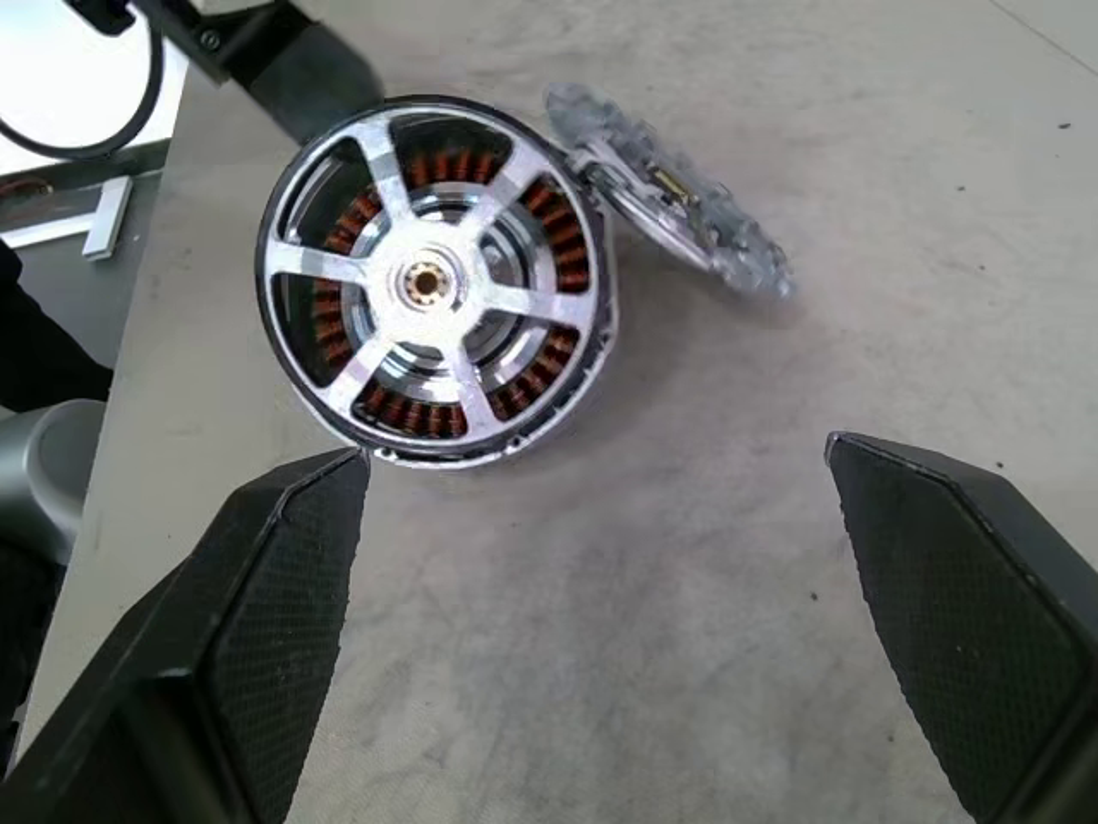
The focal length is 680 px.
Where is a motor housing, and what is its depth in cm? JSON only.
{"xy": [575, 354], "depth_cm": 15.5}
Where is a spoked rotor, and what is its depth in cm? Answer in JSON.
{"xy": [431, 284], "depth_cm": 15.6}
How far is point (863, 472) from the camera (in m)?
0.09
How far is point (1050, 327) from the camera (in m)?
0.19
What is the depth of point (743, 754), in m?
0.14
